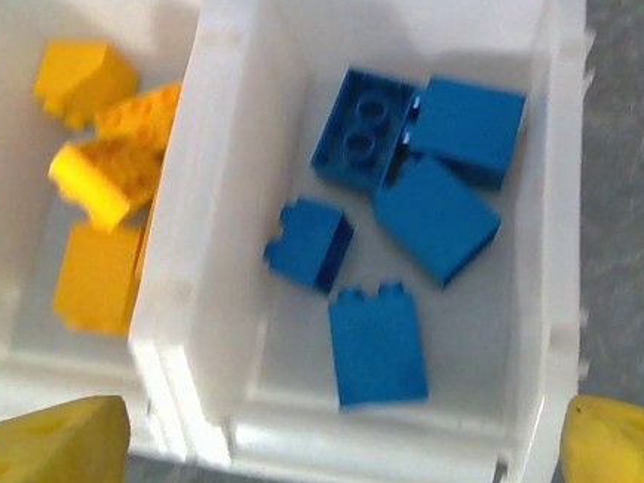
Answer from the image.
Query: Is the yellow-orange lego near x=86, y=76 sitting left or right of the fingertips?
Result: left
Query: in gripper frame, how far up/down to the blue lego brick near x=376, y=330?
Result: down: 0.059 metres
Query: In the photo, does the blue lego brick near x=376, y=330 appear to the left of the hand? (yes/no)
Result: no
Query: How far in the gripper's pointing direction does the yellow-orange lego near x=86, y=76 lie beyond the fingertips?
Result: approximately 0.192 metres
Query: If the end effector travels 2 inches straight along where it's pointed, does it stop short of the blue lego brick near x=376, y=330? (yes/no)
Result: yes
